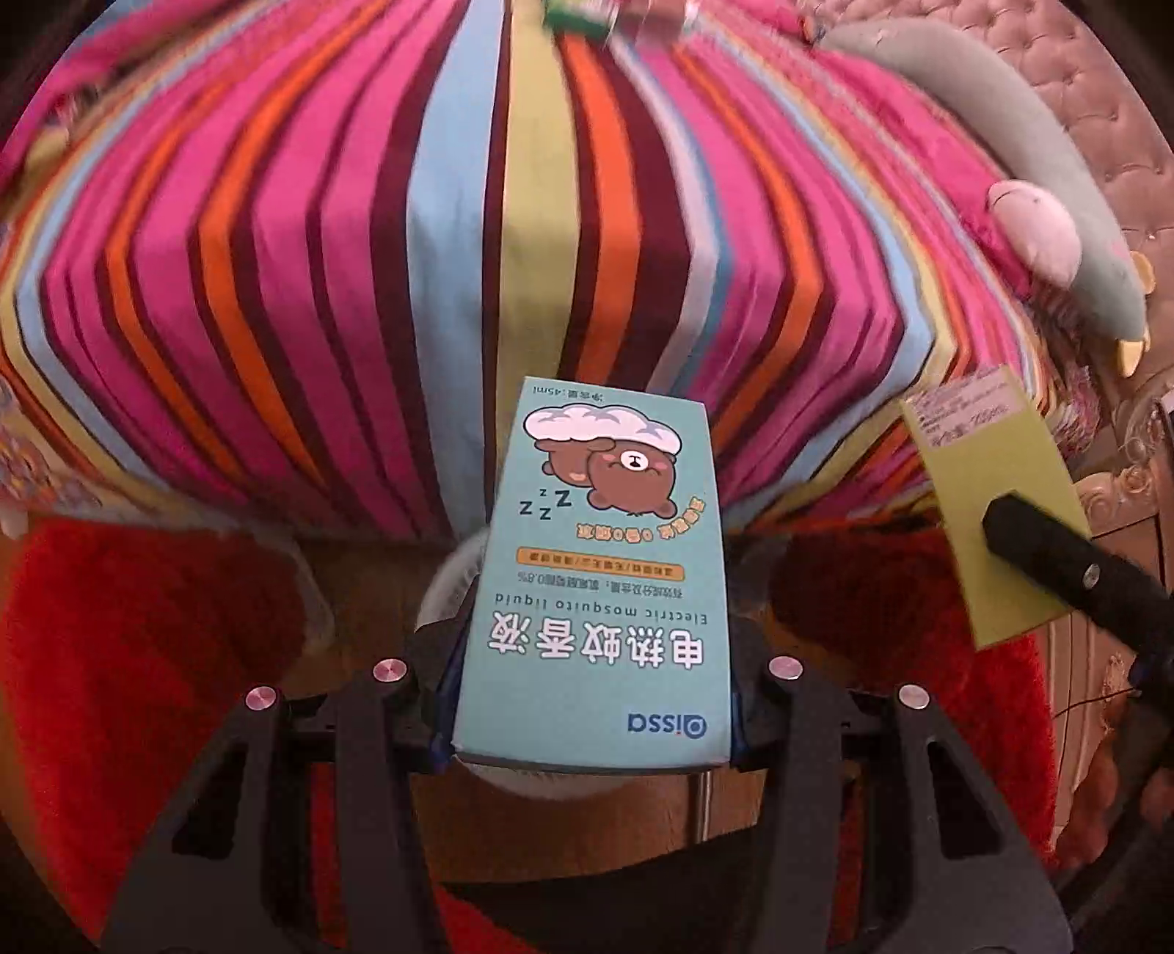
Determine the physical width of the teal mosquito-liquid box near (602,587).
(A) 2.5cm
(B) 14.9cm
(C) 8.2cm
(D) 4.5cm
D

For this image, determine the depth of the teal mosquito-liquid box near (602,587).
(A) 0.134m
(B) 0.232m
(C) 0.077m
C

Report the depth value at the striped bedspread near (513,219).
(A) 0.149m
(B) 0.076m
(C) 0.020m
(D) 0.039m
A

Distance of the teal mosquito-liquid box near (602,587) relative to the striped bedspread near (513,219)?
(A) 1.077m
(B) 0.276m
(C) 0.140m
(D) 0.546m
C

